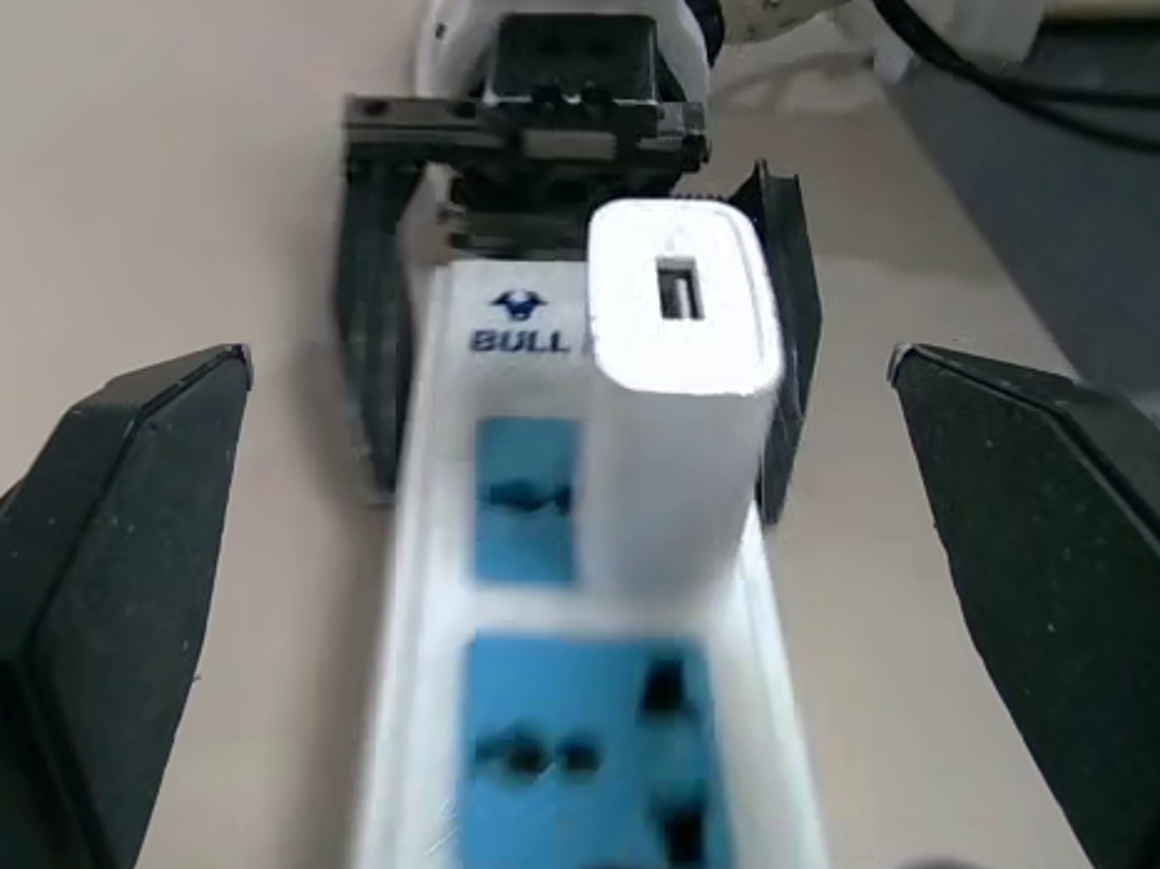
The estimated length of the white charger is 6 cm.
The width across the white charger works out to 2 cm.
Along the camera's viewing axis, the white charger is 12 cm out.
